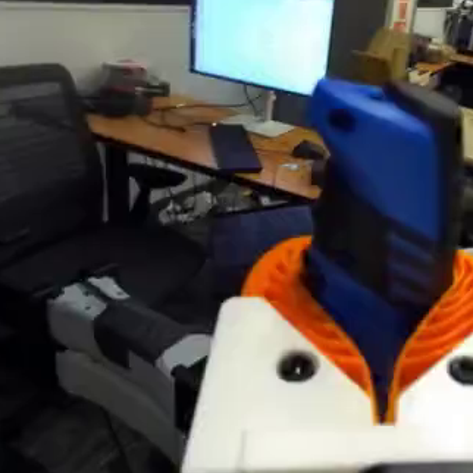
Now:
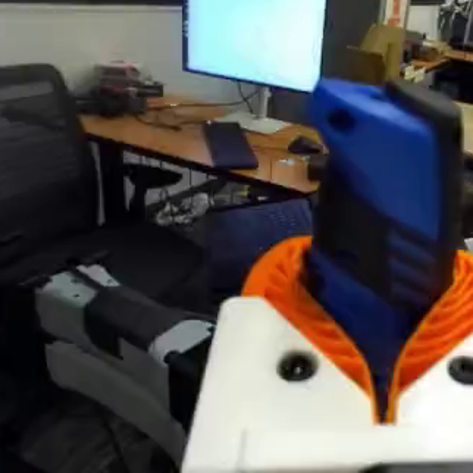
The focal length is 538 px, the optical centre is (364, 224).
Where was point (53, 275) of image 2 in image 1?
[65, 287]
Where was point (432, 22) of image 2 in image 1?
[438, 25]
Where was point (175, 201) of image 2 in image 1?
[178, 200]
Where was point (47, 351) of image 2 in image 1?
[57, 359]
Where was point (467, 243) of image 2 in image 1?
[466, 250]
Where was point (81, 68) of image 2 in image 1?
[89, 67]
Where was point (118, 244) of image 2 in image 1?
[120, 245]
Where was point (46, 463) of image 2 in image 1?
[47, 458]
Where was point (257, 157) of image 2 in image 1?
[261, 160]
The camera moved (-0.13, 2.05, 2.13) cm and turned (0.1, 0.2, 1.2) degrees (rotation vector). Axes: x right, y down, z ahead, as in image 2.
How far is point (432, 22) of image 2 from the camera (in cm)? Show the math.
In image 1: (438, 25)
Lens distortion: small
With the camera's turn undone = (438, 25) rotated by (-0.1, -0.2, -1.2) degrees = (432, 25)
Disparity in y = 25 - 22 = 3 px, too small to triangulate
Estimated depth ~ 554.4 cm
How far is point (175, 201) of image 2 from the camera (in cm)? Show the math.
In image 1: (178, 200)
Lens distortion: small
With the camera's turn undone = (178, 200) rotated by (-0.1, -0.2, -1.2) degrees = (175, 205)
Disparity in y = 205 - 201 = 4 px, too small to triangulate
Estimated depth ~ 327.5 cm
